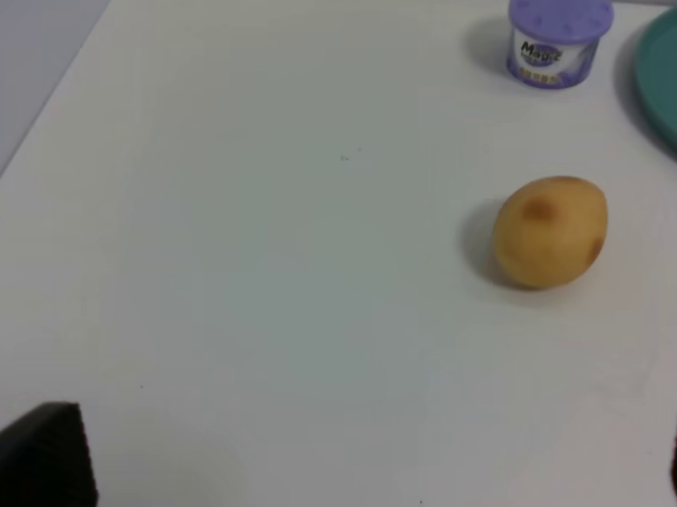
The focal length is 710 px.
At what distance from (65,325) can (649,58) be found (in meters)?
0.45

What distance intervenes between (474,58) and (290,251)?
0.792 ft

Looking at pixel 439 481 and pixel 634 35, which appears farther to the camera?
pixel 634 35

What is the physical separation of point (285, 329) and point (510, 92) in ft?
0.87

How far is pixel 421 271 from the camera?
424mm

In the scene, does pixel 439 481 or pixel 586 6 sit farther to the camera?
pixel 586 6

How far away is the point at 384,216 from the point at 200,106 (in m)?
0.17

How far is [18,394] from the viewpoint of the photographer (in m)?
0.37

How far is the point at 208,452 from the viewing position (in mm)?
351

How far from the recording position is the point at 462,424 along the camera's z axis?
360 mm

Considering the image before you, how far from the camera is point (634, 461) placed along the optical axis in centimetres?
34.8

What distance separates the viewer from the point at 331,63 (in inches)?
21.90

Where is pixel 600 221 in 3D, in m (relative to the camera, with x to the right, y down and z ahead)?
(0.140, -0.017, 0.380)

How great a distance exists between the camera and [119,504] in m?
0.34

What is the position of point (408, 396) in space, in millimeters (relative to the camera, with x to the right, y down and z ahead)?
(37, 75, 371)

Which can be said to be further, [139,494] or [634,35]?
[634,35]

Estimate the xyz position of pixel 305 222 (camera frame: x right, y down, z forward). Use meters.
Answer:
(-0.021, -0.020, 0.450)

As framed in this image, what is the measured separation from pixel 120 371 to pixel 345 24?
13.78 inches

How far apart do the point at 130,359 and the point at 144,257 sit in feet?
0.23

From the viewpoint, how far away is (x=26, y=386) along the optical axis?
37.4cm

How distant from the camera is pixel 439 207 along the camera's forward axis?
458 mm
